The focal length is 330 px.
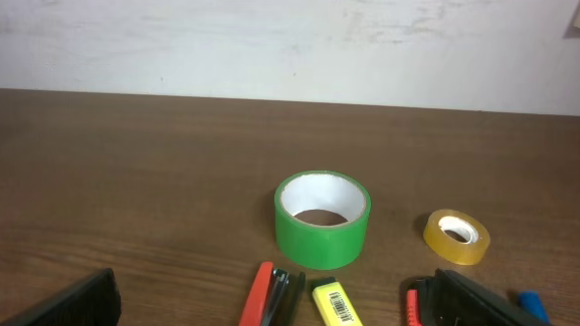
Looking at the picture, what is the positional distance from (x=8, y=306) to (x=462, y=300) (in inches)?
13.45

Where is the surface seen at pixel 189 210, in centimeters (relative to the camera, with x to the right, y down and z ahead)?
(-11.4, 5.3, 36.4)

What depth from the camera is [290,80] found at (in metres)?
0.609

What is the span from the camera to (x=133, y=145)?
48.2cm

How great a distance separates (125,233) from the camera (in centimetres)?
33.3

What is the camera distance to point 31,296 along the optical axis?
0.269 meters

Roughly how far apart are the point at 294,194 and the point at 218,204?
95 millimetres

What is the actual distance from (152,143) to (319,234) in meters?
0.331

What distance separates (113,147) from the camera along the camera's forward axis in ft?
1.572

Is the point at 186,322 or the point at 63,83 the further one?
the point at 63,83

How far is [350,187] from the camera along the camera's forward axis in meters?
0.326

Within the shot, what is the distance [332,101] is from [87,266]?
472 mm

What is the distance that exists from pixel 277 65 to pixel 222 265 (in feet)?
1.330

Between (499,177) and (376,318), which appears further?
(499,177)

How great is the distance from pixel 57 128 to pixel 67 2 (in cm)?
24.5

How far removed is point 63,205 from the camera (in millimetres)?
368

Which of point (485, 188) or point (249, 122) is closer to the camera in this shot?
point (485, 188)

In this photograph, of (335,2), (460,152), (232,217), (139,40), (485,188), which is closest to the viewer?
(232,217)

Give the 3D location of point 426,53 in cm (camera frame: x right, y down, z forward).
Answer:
(22.9, -18.4, 55.5)

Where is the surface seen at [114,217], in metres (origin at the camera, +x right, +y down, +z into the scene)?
(-0.195, 0.060, 0.353)

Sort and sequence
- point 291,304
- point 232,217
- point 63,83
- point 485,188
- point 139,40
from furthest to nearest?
point 63,83 > point 139,40 > point 485,188 > point 232,217 > point 291,304

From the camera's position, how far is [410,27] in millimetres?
536

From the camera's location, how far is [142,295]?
0.272 metres
